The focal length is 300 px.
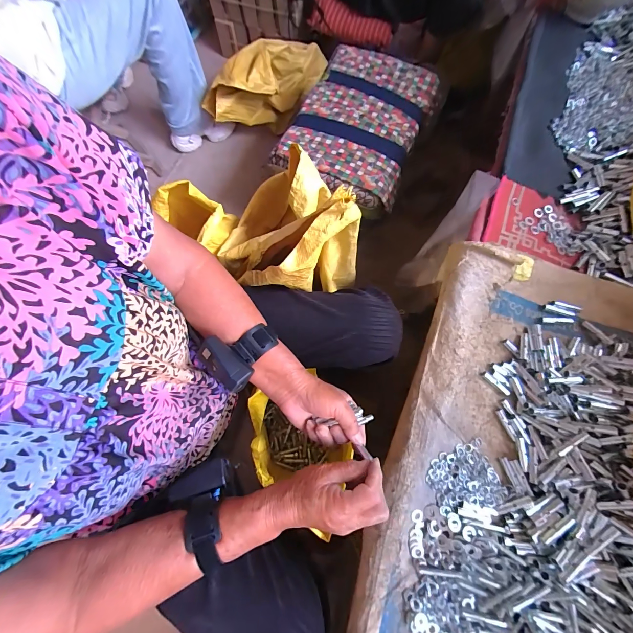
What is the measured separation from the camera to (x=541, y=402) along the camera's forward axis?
389 mm

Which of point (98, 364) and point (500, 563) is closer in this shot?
point (98, 364)

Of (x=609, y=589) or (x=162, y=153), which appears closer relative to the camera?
(x=609, y=589)

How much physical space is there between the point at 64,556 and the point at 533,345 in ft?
1.96

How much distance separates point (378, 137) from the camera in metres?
0.75

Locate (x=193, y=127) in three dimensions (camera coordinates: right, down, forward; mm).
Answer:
(-438, -670, 1058)

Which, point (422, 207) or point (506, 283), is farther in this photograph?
point (422, 207)

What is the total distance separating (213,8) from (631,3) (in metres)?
1.35

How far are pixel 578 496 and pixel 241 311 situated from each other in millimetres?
464

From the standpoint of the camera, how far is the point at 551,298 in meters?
0.46

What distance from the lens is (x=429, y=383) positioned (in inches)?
16.72

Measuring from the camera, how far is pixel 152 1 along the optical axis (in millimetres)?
739

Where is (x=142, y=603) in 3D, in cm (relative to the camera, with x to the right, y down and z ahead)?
(-16.8, 27.7, 28.8)

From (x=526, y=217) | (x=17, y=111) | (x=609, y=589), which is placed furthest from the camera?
(x=526, y=217)

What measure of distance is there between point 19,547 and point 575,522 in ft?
1.83

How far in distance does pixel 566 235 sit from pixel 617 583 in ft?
1.52

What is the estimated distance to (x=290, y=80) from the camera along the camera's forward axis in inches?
40.64

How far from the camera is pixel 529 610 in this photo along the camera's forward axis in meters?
0.33

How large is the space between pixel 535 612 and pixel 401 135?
0.89 meters

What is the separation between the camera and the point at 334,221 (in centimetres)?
39.4

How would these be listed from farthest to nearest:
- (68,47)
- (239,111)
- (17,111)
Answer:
(239,111), (68,47), (17,111)

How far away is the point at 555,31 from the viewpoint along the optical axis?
625mm

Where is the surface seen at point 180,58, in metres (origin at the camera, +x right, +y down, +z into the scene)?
(-0.401, -0.760, 0.879)
